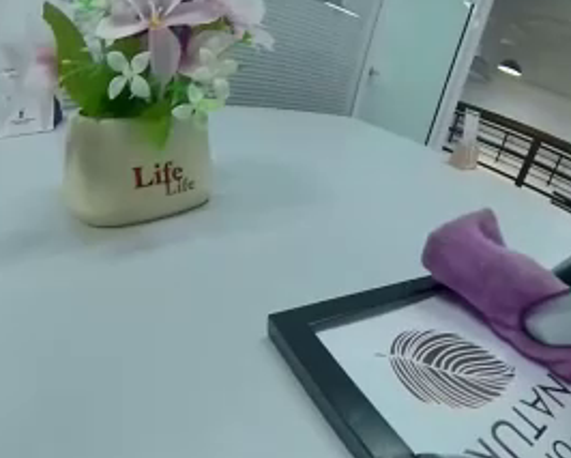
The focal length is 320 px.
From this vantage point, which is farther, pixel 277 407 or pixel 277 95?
pixel 277 95

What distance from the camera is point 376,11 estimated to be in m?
1.605

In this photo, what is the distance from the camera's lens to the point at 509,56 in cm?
340.8

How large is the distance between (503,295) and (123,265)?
0.239 metres

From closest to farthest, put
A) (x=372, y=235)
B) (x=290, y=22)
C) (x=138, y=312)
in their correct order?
(x=138, y=312) → (x=372, y=235) → (x=290, y=22)

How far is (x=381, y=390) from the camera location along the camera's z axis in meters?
0.130

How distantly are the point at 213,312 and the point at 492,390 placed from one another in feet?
0.514

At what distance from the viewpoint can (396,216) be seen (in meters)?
0.344

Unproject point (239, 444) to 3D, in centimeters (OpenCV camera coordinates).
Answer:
(-2.3, 7.9, 11.2)

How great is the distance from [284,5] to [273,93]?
386mm

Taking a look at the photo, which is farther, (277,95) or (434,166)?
(277,95)

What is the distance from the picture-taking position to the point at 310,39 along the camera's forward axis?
150.1 centimetres

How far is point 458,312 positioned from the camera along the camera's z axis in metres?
0.185

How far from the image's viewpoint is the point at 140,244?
24.3cm

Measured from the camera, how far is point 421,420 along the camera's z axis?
4.47 inches

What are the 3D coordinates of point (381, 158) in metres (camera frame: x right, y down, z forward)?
(0.177, -0.142, 0.618)

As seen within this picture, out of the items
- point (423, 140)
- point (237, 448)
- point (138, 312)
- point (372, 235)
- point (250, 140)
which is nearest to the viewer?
point (237, 448)

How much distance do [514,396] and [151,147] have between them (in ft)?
0.950

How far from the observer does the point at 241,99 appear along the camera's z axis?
147.4 cm

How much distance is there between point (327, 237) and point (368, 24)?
5.821ft

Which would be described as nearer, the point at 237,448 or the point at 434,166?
the point at 237,448

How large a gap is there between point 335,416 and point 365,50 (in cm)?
194.2

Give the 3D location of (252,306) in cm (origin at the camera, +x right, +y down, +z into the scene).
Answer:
(-2.0, 4.3, 18.9)
